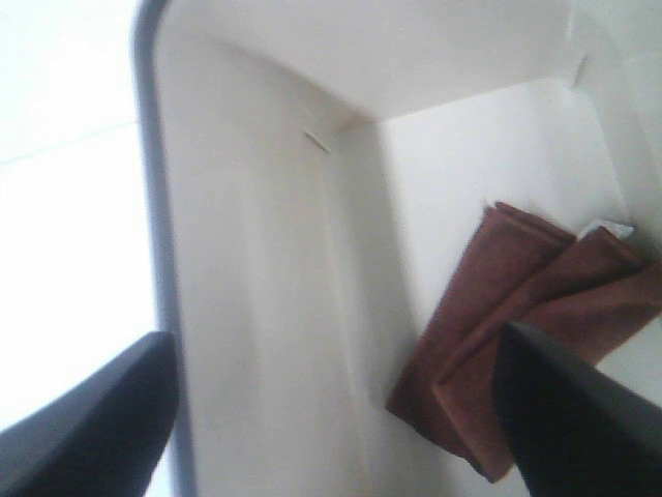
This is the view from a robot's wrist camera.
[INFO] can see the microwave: False
[INFO] pixel of the brown folded towel: x=471, y=384
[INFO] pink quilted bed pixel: Not in frame
